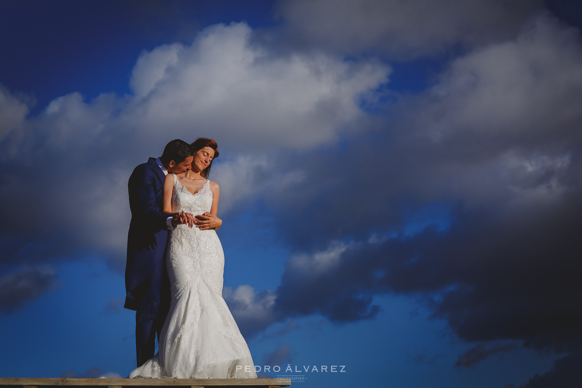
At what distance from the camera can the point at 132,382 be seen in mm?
5871

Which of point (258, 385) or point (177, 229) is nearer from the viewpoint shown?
point (258, 385)

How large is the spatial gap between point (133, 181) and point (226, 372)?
3.20 metres

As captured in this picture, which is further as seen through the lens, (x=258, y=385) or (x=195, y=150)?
(x=195, y=150)

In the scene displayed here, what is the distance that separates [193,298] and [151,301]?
719 millimetres

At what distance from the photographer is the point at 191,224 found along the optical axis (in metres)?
7.11

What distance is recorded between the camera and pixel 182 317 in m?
6.80

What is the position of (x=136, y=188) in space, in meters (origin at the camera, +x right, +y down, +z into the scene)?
(-2.40, -0.09, 7.39)

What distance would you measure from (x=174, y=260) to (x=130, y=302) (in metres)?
0.93

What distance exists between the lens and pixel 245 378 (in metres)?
6.61

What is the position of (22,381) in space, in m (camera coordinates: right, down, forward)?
(-3.21, 2.24, 5.70)

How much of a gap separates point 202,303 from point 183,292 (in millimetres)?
328

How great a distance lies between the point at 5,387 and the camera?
5832 mm

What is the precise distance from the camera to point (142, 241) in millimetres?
7312

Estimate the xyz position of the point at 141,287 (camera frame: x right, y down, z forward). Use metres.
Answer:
(-2.27, 1.42, 7.28)

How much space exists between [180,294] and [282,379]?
6.40 feet

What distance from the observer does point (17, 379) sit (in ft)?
18.7

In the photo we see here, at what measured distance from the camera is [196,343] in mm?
6637

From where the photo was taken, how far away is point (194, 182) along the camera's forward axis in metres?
7.78

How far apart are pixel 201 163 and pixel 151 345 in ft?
9.59
